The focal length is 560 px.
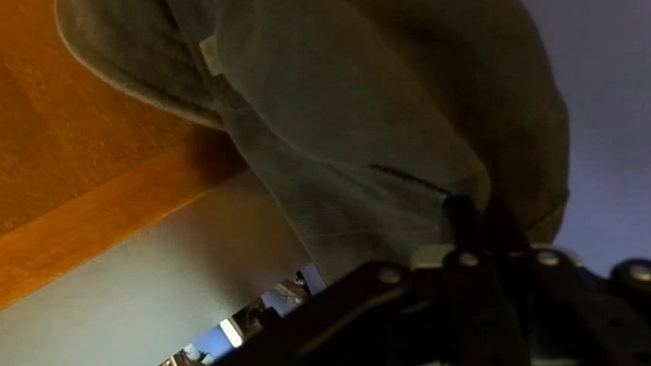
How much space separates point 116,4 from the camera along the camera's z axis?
225 millimetres

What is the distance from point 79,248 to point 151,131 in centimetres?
7.2

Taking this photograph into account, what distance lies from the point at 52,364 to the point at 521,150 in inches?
13.79

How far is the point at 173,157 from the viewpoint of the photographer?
12.26 inches

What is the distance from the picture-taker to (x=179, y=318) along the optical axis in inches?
19.89

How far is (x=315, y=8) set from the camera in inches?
6.45

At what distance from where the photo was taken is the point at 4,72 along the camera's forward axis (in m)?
0.320

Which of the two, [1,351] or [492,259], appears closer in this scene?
[492,259]

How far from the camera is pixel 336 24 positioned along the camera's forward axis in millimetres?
164

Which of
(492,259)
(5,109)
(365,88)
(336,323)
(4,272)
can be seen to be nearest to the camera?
(336,323)

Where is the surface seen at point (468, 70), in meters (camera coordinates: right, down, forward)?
(0.046, -0.036, 0.177)

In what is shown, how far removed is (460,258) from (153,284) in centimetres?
29.5

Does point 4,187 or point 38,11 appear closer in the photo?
point 4,187

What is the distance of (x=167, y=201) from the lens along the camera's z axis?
30.1cm

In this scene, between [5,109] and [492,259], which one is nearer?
[492,259]

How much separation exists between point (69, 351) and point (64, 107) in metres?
0.172

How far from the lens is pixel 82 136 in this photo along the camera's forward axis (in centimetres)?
31.1

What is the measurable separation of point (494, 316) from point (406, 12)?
109 millimetres

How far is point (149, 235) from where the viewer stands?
0.304m

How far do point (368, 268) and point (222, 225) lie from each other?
254 millimetres

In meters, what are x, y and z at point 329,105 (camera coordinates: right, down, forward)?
(0.001, -0.024, 0.171)

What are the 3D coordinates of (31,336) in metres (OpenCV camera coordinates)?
(-0.158, 0.083, 0.323)

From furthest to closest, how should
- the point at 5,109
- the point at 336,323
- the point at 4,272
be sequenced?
the point at 5,109 → the point at 4,272 → the point at 336,323
